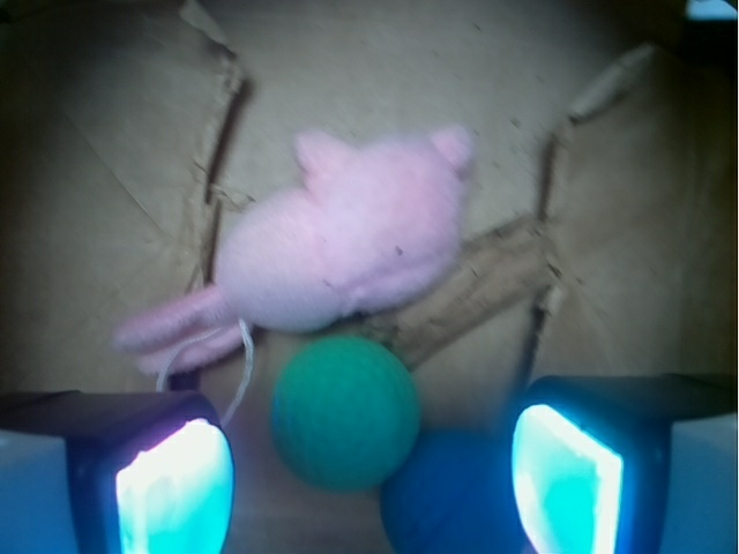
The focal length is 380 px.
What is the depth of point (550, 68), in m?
0.114
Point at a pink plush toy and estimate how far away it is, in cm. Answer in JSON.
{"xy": [358, 241], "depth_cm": 8.3}
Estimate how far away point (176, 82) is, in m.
0.109
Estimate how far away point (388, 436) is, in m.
0.089
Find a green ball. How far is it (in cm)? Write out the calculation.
Position in the image: (344, 403)
Opposite edges: (345, 336), (345, 491)
Span in pixels = 491 - 336 = 155 px
Actual span ~ 3.8 cm
Distance = focal length * actual span / span in pixels = 380 * 3.8 / 155 = 9.3 cm
